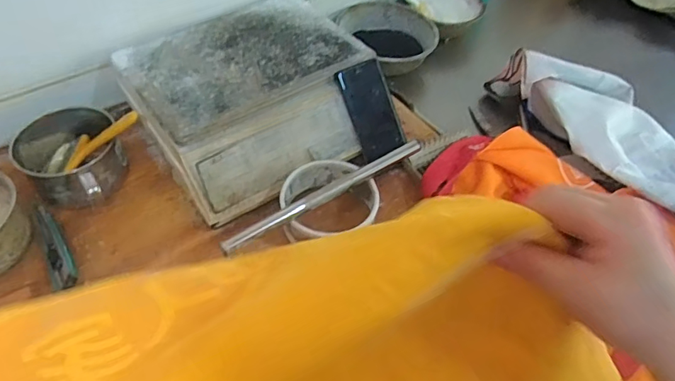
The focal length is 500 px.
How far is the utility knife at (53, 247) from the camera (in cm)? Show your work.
Opposite edges: (42, 205), (64, 289)
Actual span across the view ≈ 10.9 cm
Apparent span = sqrt((64 - 42)^2 + (289 - 205)^2) = 87 px
Depth = focal length * actual span / apparent span = 500 * 10.9 / 87 = 62.6 cm
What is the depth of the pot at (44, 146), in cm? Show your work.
Opposite edges: (10, 157), (127, 157)
Actual span across the view ≈ 16.0 cm
Apparent span = 127 - 10 = 117 px
Depth = focal length * actual span / apparent span = 500 * 16.0 / 117 = 68.4 cm
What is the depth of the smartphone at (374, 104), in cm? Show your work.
Opposite edges: (354, 64), (387, 153)
Actual span across the view ≈ 13.9 cm
Apparent span = sqrt((387 - 354)^2 + (153 - 64)^2) = 95 px
Depth = focal length * actual span / apparent span = 500 * 13.9 / 95 = 73.2 cm
